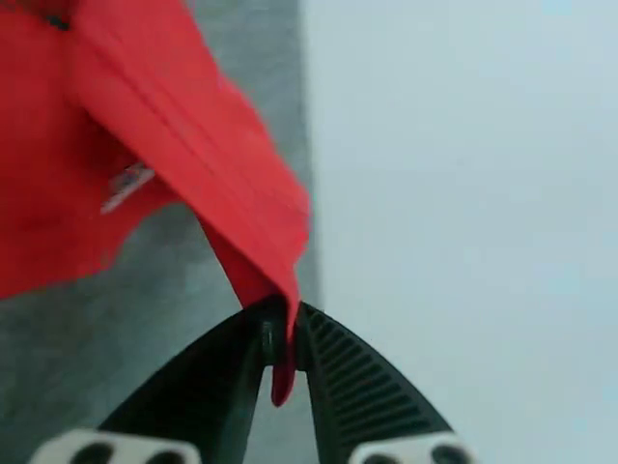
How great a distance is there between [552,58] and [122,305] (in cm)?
31.1

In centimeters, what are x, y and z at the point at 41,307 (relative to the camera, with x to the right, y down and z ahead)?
(-12.3, 3.3, 19.4)

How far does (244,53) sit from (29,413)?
0.231 meters

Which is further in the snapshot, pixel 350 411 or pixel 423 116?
pixel 423 116

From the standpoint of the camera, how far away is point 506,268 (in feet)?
1.231

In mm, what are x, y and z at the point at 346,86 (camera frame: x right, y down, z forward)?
(23, -122, 363)

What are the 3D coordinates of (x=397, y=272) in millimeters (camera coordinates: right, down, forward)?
(77, 39, 425)

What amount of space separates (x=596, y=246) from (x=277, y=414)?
12.63 inches

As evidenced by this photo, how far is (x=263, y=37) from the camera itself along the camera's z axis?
0.297 meters

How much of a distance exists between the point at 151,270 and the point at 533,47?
285 mm

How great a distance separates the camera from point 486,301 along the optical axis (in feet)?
1.304

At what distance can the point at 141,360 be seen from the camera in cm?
25.5

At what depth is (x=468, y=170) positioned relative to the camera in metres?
0.352

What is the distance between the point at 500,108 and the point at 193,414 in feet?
1.023

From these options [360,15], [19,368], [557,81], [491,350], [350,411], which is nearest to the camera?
[350,411]

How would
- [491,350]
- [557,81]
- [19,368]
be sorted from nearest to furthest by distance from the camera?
[19,368] → [557,81] → [491,350]

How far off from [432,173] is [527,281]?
0.124 m

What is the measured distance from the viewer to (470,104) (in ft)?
1.081

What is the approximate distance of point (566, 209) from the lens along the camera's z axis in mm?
333

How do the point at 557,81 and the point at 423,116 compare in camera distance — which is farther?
the point at 423,116

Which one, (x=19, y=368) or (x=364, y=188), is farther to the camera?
(x=364, y=188)

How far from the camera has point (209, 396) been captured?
0.089m

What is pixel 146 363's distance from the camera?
0.259 m
